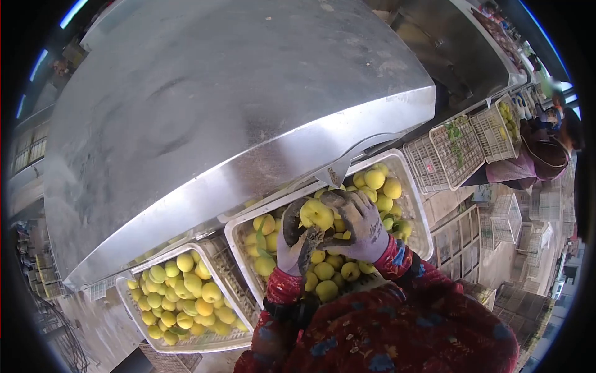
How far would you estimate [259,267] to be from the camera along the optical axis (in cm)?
47.7

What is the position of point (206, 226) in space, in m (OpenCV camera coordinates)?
(-0.283, 0.096, 0.526)

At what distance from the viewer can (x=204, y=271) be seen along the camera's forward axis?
1.559 feet

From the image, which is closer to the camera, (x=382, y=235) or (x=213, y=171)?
(x=213, y=171)

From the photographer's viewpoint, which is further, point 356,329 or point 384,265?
point 384,265

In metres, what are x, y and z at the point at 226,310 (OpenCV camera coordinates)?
(-0.243, 0.380, 0.510)

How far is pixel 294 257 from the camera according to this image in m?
0.294

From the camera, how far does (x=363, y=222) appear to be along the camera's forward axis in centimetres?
27.4

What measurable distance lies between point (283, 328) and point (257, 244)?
0.765ft

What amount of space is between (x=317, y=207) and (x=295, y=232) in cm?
6.4

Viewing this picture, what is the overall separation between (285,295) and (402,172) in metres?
0.459

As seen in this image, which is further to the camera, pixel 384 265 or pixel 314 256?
pixel 314 256

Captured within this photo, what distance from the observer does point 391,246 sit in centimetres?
29.3

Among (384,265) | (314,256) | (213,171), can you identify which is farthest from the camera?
(314,256)

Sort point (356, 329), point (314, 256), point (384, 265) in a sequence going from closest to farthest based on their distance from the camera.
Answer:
1. point (356, 329)
2. point (384, 265)
3. point (314, 256)

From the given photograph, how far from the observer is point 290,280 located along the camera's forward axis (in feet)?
1.000

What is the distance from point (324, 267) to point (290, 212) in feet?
1.016

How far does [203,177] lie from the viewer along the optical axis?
0.151 m

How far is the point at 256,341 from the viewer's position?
0.294 metres

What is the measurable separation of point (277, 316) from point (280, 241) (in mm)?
148

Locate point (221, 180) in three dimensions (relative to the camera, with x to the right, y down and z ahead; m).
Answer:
(-0.069, -0.013, 0.159)

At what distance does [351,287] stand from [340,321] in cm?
25.3

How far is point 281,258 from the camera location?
1.023ft
